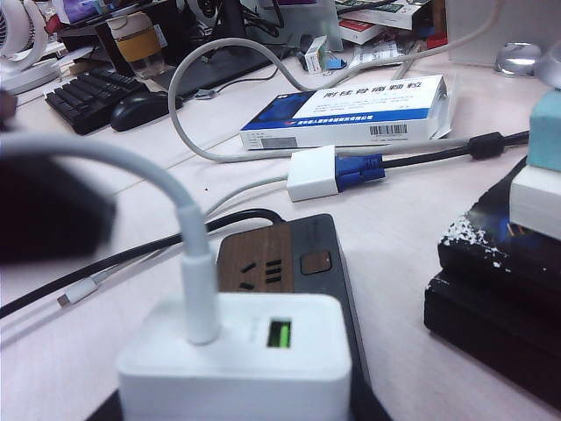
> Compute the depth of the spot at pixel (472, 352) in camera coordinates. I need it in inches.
About 6.8 inches.
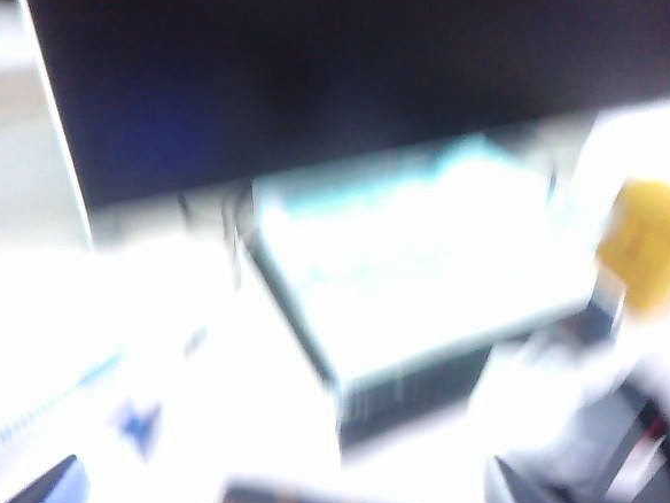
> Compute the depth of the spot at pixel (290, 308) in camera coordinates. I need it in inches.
About 17.2 inches.
